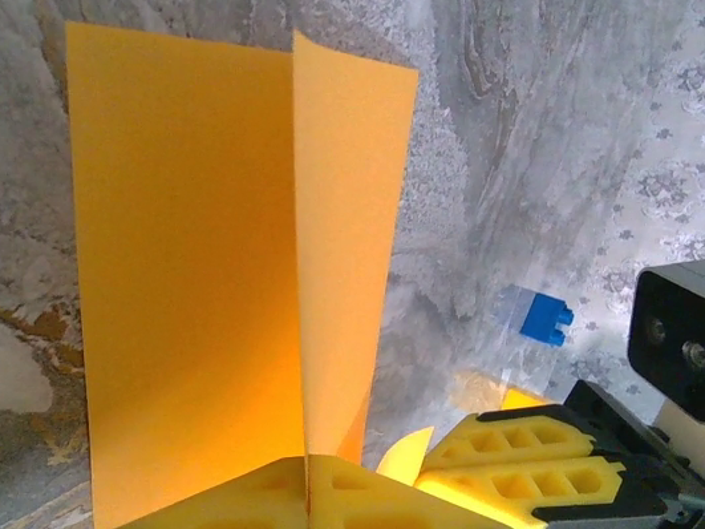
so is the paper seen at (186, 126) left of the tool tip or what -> Yes.
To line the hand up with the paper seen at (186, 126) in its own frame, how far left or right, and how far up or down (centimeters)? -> 2.0 cm to the left, 5.9 cm up.
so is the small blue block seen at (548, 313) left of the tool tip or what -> No.
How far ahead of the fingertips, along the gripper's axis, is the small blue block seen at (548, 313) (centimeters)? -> 24.7 cm.
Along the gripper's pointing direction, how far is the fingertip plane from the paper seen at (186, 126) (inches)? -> 0.8 in.
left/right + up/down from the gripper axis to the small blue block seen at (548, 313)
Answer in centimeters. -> 16.8 cm to the right, 9.7 cm down.
